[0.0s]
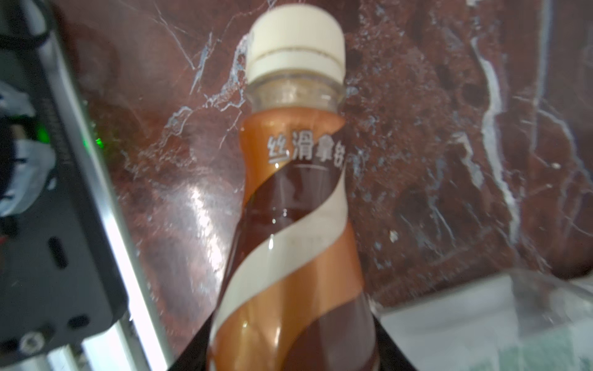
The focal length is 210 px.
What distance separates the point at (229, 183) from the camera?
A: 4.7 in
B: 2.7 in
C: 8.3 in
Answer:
A
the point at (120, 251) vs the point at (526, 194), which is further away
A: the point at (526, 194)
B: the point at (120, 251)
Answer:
A
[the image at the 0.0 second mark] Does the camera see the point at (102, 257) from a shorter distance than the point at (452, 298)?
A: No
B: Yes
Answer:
B
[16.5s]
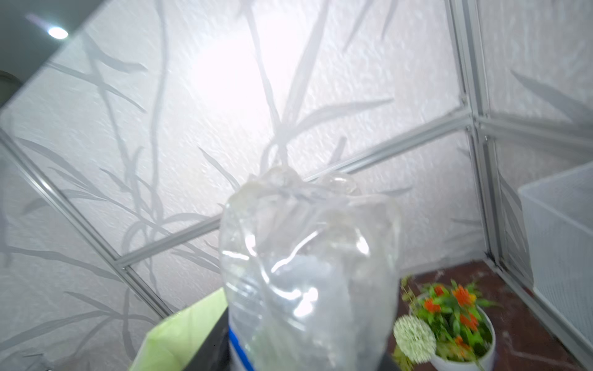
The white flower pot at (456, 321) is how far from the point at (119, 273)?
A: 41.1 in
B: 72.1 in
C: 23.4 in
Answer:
A
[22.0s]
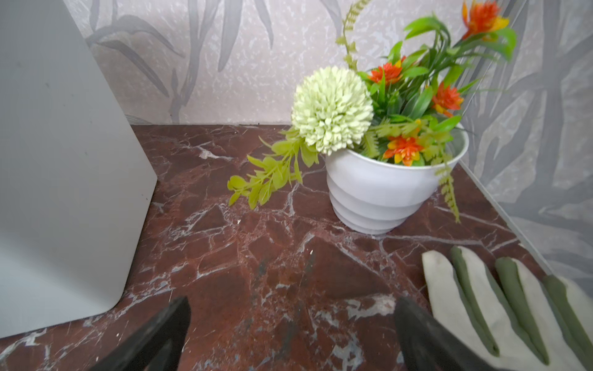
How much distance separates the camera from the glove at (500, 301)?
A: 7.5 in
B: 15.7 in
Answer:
A
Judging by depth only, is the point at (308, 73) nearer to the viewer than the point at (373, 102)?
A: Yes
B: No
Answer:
B
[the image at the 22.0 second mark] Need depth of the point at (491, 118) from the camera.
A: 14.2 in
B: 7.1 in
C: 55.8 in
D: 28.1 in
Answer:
A
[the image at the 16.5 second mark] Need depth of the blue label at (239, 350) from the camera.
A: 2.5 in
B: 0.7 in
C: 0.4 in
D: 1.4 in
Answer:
A
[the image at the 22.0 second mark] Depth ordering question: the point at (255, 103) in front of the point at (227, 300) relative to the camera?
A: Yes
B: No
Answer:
B
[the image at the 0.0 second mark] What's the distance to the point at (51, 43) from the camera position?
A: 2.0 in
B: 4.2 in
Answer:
B
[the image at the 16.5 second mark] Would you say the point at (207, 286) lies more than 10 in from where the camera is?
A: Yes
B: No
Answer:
A
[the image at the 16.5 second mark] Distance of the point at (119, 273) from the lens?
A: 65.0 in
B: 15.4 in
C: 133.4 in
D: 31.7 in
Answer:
D
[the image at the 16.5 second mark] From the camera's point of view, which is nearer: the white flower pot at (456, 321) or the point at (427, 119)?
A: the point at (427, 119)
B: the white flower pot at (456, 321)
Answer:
B
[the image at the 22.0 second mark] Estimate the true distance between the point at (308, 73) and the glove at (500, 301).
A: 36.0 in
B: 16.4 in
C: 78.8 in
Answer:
B
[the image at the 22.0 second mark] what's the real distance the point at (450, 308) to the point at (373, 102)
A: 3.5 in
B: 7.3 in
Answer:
B
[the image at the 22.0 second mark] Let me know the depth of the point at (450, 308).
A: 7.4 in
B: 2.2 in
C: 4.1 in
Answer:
A
